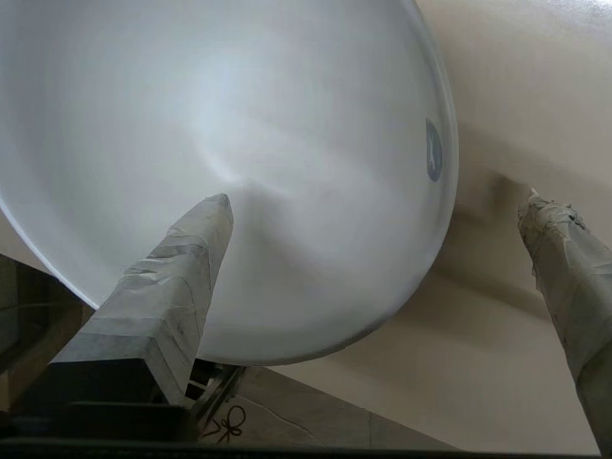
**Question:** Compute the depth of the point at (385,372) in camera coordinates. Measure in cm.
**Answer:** 18.2 cm or so.

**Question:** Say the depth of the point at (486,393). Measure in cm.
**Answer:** Looks like 17.0 cm.

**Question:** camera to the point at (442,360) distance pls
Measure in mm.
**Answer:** It's 172 mm away.

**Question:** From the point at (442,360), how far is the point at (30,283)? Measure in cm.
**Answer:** Approximately 136.9 cm.

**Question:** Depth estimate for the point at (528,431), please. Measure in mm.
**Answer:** Somewhere near 170 mm.

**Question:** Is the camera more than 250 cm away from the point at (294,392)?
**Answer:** no

